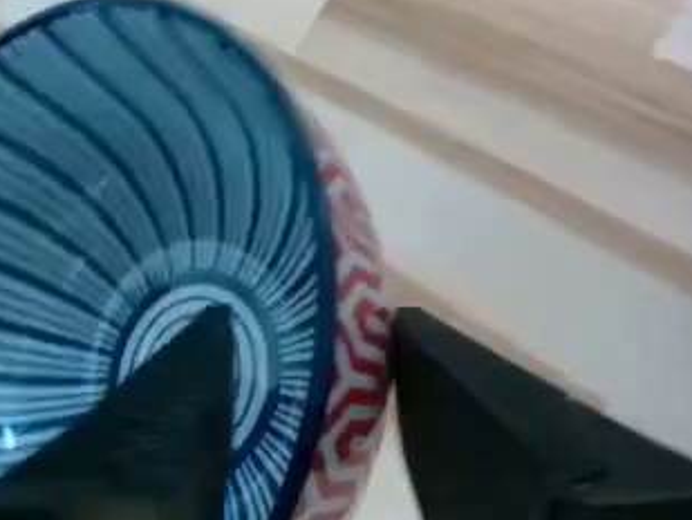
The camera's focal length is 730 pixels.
the spot at pixel (211, 373) distance to camera ... 8.2 centimetres.
the spot at pixel (211, 373) to the spot at pixel (216, 366) dist ... 0.2 centimetres.
range to the spot at pixel (442, 393) ... 8.7 centimetres.
the spot at pixel (1, 169) distance to camera ... 13.6 centimetres.
depth of the spot at pixel (616, 411) ... 18.4 centimetres.
nearest to cam (the spot at pixel (45, 191)|the spot at pixel (216, 366)) ... The spot at pixel (216, 366).
the spot at pixel (652, 214) observed depth ... 18.9 centimetres.
est. distance the spot at pixel (442, 393) to the spot at pixel (1, 169) ... 9.9 centimetres.
